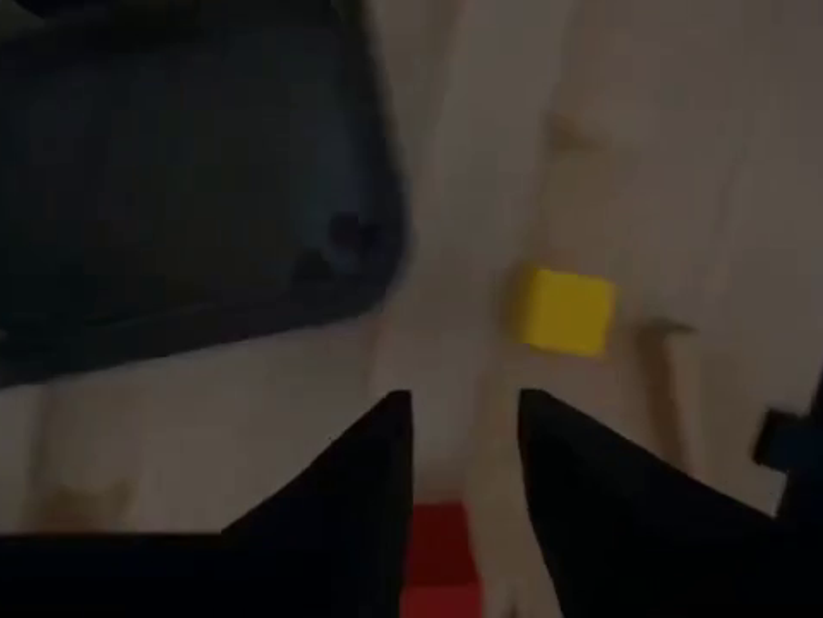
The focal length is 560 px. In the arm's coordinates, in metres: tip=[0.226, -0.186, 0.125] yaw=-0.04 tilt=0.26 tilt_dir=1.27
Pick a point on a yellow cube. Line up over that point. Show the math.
Yellow cube: at (568, 302)
Spot straight below the gripper: (420, 329)
Error right in the image ≈ 0.056 m
Error up in the image ≈ 0.013 m
Image right, in the arm's axes = (cos(yaw), sin(yaw)) = (cos(-0.04), sin(-0.04)) = (0.999, -0.040)
Image up, in the arm's axes = (-sin(yaw), cos(yaw)) = (0.040, 0.999)
Move = error right × image right + error up × image up = 0.056 × (0.999, -0.040) + 0.013 × (0.040, 0.999) = (0.056, 0.011) m
Goal = tip + move = (0.226, -0.186) + (0.056, 0.011) = (0.282, -0.175) m
Length of the move = √(0.056² + 0.011²) = 0.057 m
Lined up before moving (within 0.02 m)? 0.057 ≥ 0.02, so no
